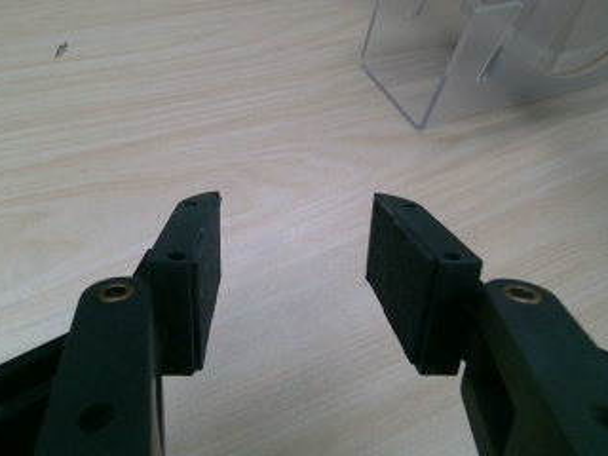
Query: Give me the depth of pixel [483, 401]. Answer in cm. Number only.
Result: 7.4
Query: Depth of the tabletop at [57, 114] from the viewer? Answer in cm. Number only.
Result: 20.4
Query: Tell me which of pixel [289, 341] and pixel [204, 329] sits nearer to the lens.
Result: pixel [204, 329]
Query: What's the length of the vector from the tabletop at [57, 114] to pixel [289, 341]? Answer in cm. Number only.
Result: 16.7
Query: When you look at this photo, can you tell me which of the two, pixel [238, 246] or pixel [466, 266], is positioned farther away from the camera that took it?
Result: pixel [238, 246]
